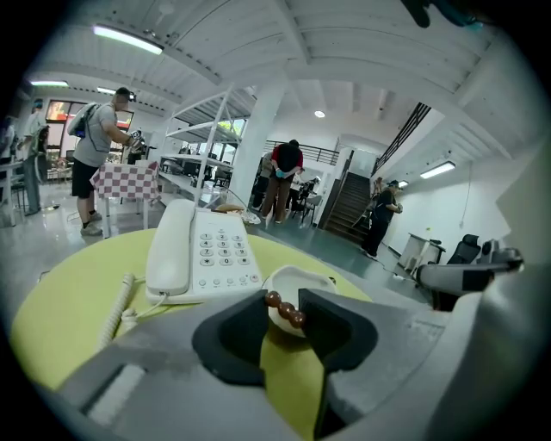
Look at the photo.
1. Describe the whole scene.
A gripper reaches over a round yellow-green table, with brown beads between its dark jaws near a small white dish. A white corded push-button telephone sits beside it. Behind the table is a large white room with several people standing, shelving, a checkered tablecloth and a staircase.
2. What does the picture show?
A gripper holds brown beads by a white dish and a corded telephone on a round table, with people standing in the large room behind.
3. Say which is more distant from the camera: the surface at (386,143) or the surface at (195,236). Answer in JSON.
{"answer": "surface at (386,143)"}
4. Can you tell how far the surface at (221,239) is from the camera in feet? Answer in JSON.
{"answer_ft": 0.7}
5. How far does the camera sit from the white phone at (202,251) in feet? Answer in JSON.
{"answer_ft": 0.6}
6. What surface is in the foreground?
A round yellow-green tabletop
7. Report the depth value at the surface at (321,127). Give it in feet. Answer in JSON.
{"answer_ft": 16.5}
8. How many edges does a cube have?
A cube has 12 edges.
